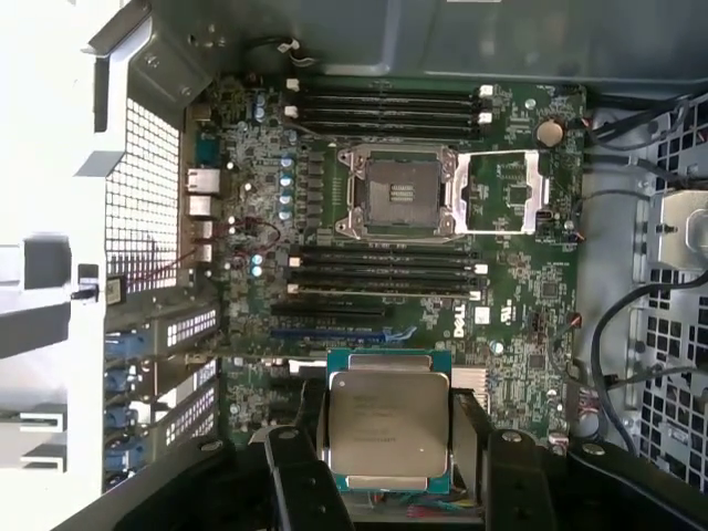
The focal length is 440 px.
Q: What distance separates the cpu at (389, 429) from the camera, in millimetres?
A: Estimated at 157 millimetres.
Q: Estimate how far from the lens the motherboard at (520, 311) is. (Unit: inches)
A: The camera is 14 inches from the motherboard at (520, 311).
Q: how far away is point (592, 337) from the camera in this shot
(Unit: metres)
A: Point (592, 337) sits about 0.37 metres away.
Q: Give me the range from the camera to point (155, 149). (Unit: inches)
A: Maybe 11 inches.
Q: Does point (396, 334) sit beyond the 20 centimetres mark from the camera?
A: yes
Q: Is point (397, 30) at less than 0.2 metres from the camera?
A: no
